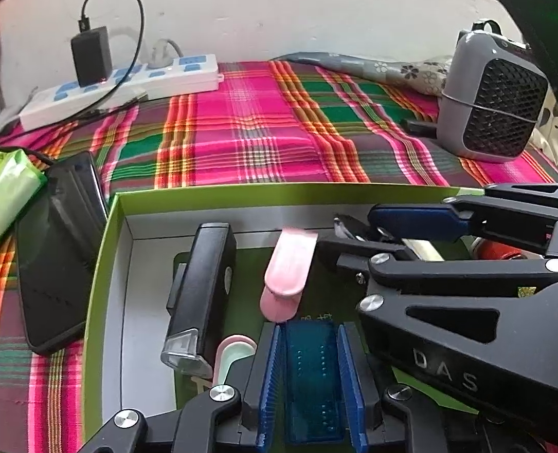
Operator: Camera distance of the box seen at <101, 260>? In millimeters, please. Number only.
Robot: 115
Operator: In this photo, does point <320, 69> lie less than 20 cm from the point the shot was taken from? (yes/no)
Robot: No
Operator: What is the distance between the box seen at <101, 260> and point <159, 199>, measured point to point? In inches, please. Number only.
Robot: 1.8
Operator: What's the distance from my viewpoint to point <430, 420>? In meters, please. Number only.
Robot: 0.057
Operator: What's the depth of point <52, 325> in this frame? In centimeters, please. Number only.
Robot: 12.8
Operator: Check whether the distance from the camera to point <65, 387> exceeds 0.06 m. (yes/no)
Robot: Yes
